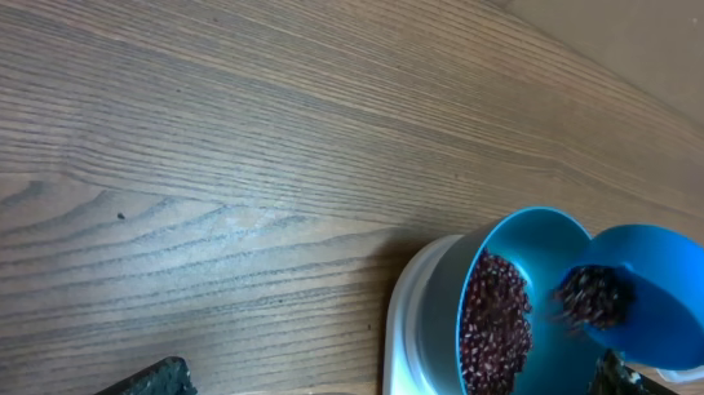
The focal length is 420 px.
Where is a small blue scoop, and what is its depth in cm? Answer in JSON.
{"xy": [663, 340], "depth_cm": 23.1}
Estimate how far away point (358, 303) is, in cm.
31.6
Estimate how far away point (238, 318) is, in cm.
26.6
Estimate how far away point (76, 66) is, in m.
0.232
